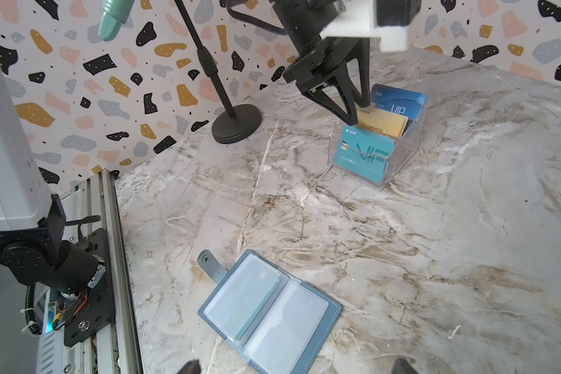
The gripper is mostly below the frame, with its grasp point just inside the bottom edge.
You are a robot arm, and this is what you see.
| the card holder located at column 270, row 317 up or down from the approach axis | Down |
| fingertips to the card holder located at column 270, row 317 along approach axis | 163 mm |
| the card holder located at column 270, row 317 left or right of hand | Left |
